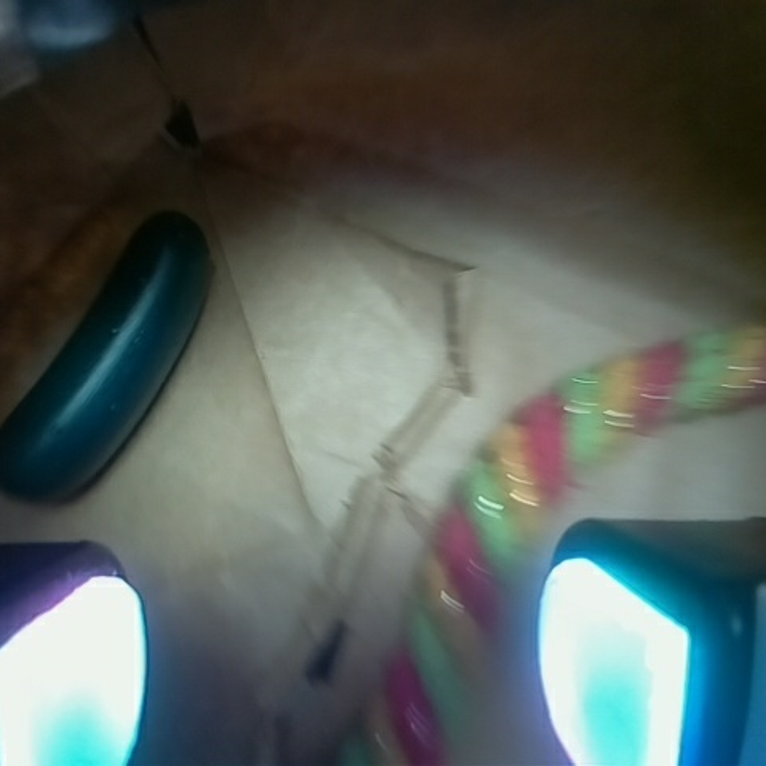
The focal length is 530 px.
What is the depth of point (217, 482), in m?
0.122
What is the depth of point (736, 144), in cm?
10.1
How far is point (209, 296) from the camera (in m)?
0.132
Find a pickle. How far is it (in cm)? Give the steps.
Pixel: (102, 359)
Edges: (20, 499), (203, 232)
Apparent size = sqrt((203 - 20)^2 + (499 - 232)^2) = 324 px
Actual size: about 7.5 cm
Distance = focal length * actual size / apparent size = 530 * 7.5 / 324 = 12.3 cm
